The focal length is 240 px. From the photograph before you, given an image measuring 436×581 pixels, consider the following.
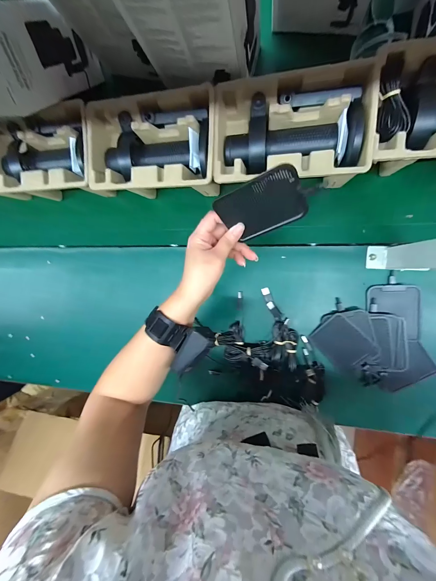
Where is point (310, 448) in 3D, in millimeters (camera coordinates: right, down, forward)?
(116, 200, 300)

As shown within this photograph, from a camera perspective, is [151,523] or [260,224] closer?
[151,523]

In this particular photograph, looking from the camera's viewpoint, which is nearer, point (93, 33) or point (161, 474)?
point (161, 474)

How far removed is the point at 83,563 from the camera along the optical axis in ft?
0.479

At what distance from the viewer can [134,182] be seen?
1.326 feet

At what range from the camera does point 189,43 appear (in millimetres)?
334

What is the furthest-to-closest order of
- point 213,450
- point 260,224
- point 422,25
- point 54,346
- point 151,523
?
1. point 54,346
2. point 422,25
3. point 260,224
4. point 213,450
5. point 151,523

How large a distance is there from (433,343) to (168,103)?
24.70 inches

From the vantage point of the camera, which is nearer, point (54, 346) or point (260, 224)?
point (260, 224)

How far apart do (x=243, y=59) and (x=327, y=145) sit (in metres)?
0.187

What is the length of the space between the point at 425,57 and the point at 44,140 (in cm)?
62.1

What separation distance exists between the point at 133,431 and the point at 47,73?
1.850ft

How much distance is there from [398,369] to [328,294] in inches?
6.83

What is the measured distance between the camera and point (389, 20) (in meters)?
0.393

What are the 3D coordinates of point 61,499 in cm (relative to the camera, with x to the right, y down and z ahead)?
(-12.6, 16.9, 19.2)

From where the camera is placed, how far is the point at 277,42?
44.5 cm

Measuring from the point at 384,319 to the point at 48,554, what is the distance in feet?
1.594

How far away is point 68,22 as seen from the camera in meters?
0.403

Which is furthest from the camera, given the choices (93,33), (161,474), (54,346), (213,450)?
(54,346)

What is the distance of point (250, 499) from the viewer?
19.2 centimetres

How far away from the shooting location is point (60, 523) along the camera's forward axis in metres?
0.176

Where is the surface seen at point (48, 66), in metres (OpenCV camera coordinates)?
(-0.277, -0.367, 0.388)

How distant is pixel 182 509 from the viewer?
0.626 feet
